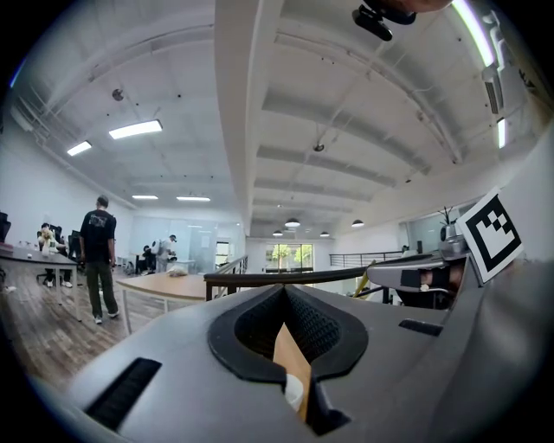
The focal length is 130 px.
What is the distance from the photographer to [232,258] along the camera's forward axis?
17.841ft

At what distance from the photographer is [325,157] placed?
3557mm

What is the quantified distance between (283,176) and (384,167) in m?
3.639

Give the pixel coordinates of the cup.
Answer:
(294, 394)

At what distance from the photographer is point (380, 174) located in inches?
159.23

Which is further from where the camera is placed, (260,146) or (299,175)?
(299,175)

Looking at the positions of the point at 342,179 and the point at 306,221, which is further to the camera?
the point at 306,221

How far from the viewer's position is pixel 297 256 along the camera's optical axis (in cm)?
643.1

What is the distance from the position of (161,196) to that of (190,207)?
1514 mm

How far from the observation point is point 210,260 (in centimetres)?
479.5

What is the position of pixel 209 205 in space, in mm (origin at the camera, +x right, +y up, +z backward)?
(-3138, 684, -5490)

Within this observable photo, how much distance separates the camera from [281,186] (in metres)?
4.966

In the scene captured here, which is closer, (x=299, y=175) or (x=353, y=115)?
(x=353, y=115)

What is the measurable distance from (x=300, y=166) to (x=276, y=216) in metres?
3.206

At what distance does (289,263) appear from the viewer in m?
6.302

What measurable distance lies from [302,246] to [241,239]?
10.095 ft

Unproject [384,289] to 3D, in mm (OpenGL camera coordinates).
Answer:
(1066, -699, -1019)

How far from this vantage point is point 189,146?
287.1cm
